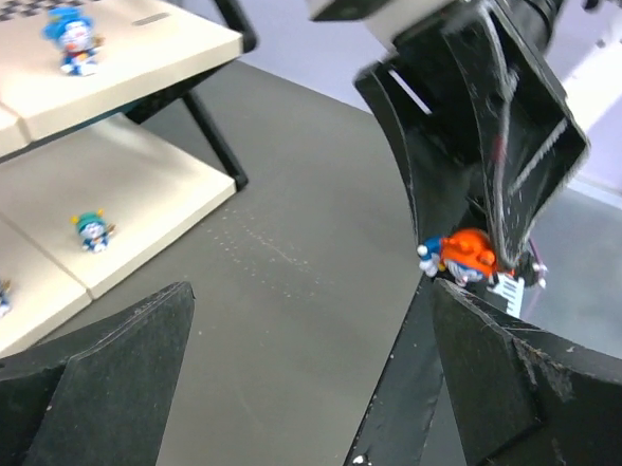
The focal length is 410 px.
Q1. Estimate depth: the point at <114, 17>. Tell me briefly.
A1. The camera is separated from the point at <114, 17> by 41.9 cm.

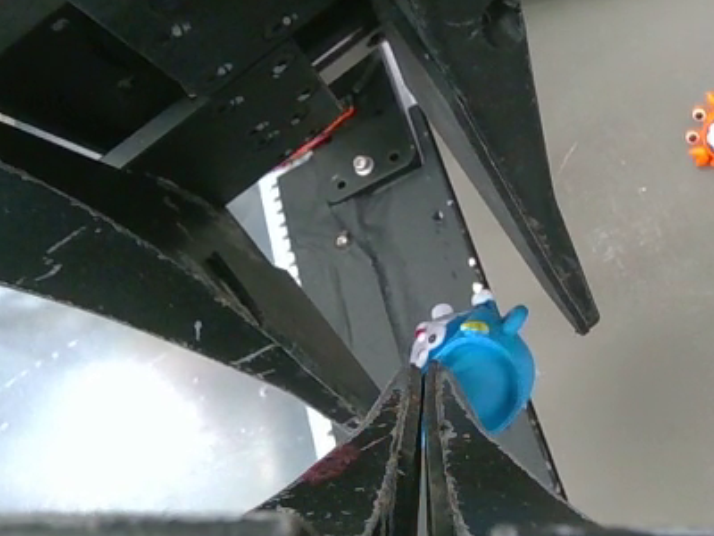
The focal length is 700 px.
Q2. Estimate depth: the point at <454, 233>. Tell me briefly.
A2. The camera is separated from the point at <454, 233> by 42.7 cm.

